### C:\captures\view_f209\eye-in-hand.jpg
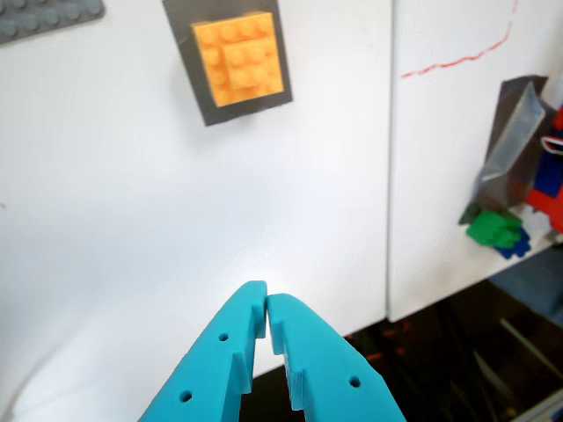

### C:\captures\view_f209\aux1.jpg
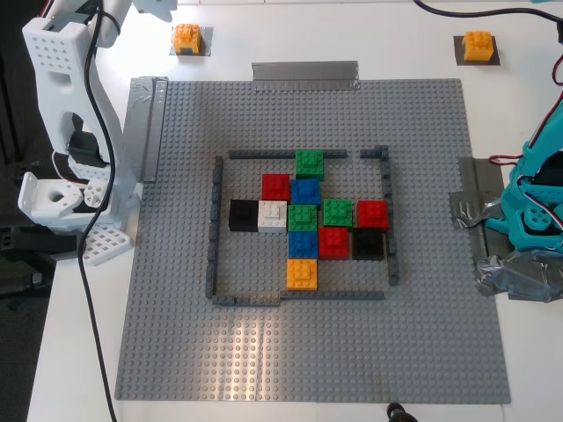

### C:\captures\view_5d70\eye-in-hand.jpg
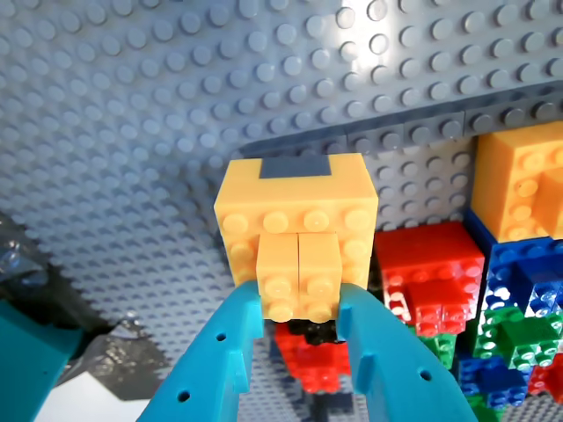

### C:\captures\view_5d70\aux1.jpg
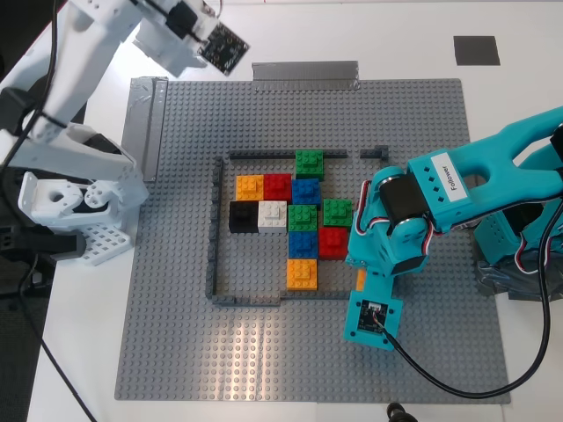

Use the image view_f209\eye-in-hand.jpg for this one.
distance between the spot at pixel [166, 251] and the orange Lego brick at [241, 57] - 4.7 in
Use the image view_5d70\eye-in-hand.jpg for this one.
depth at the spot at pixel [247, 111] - 3.5 in
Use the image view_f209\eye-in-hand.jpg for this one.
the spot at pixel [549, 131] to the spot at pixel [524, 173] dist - 1.3 in
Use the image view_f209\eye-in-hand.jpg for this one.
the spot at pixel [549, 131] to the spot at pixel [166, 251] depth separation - 1.3 in
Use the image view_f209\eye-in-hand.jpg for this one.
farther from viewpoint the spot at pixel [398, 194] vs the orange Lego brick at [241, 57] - The spot at pixel [398, 194]
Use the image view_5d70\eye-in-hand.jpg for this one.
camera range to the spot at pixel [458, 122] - 3.2 in
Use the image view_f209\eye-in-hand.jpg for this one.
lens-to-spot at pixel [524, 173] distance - 9.1 in
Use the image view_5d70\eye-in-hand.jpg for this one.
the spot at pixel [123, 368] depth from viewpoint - 6.9 in
